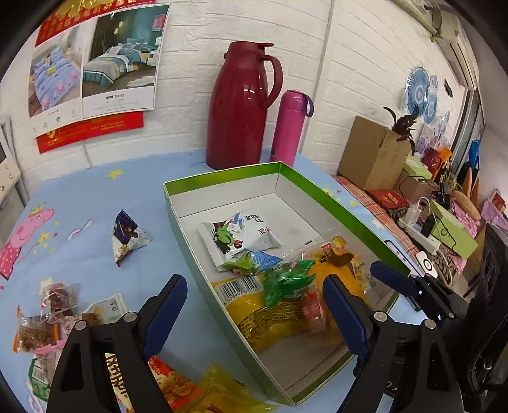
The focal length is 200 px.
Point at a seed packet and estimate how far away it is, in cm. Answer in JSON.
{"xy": [235, 234], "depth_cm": 23.7}
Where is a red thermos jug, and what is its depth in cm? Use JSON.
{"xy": [240, 102], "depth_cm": 34.2}
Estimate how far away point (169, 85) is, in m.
0.348
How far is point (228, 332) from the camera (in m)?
0.152
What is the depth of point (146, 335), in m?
0.060
